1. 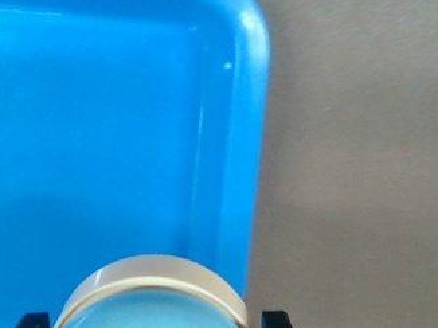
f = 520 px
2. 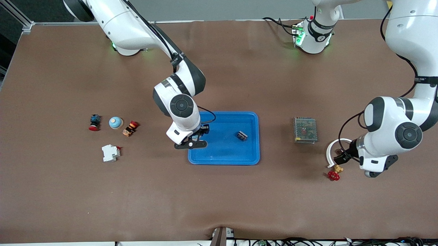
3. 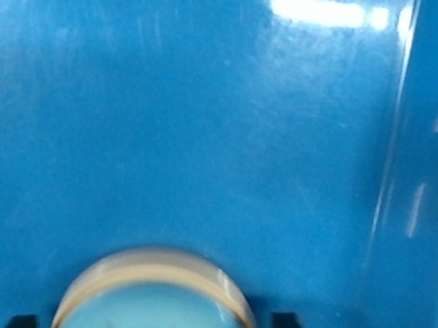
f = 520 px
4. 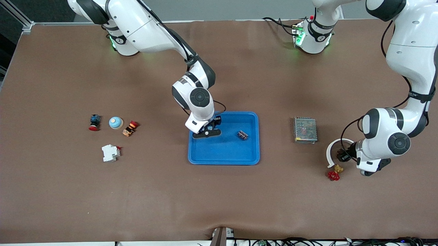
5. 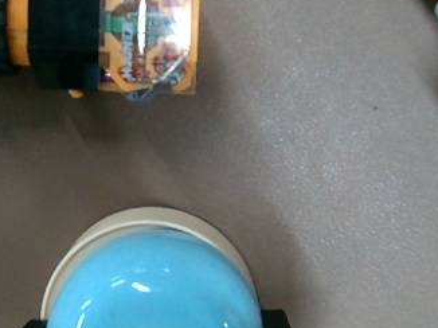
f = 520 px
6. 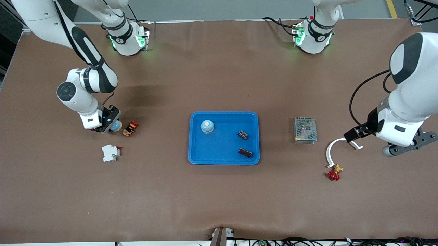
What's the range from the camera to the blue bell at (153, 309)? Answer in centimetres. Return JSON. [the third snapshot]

{"result_cm": 13.3}

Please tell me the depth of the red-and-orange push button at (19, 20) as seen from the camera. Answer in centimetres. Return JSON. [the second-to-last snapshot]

{"result_cm": 11.8}

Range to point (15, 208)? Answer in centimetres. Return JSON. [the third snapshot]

{"result_cm": 15.4}

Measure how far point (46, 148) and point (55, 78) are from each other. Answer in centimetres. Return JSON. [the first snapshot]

{"result_cm": 3.3}

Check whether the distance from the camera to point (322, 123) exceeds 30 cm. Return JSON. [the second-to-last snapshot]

{"result": false}

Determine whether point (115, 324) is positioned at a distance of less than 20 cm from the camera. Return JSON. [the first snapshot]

{"result": true}

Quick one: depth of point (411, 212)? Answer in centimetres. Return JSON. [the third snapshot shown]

{"result_cm": 14.6}

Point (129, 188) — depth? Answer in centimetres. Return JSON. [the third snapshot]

{"result_cm": 15.4}

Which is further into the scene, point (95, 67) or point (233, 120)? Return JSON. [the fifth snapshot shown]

{"result": "point (233, 120)"}

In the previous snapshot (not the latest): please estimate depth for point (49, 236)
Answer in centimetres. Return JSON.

{"result_cm": 15.4}

